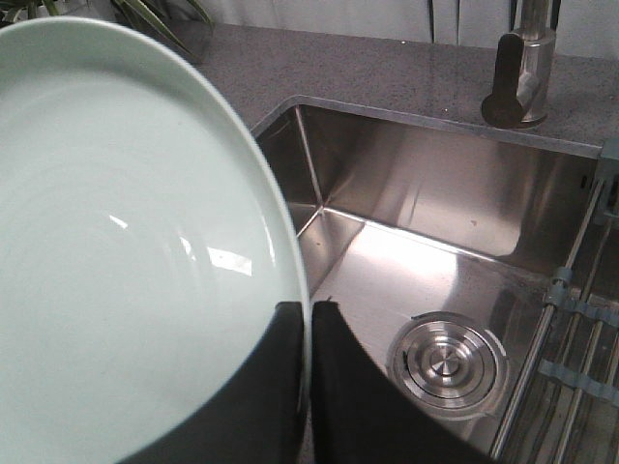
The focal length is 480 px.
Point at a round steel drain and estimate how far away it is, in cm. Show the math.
Location: (448, 362)
Edges: (405, 326), (486, 396)
Span in pixels = sqrt((486 - 405)**2 + (396 - 326)**2) = 107 px
Real span ~ 12.0 cm
Depth = focal length * real span / span in pixels = 480 * 12.0 / 107 = 53.8 cm
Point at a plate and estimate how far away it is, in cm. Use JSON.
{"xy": [149, 251], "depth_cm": 15.2}
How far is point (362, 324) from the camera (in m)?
0.62
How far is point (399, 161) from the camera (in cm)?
62.7
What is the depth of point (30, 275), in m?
0.16
